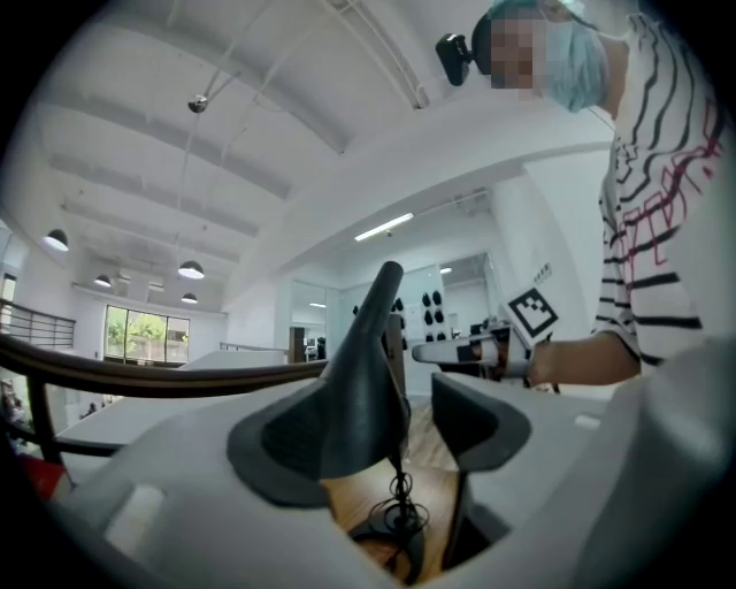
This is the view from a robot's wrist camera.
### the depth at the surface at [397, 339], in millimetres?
It's about 1386 mm away.

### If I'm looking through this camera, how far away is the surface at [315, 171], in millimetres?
I'd say 2676 mm.

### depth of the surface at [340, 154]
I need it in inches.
Somewhere near 86 in.

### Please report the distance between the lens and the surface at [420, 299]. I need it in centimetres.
Roughly 344 cm.

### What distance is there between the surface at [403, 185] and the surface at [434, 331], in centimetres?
Around 260 cm, point to point.

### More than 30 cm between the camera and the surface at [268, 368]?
yes

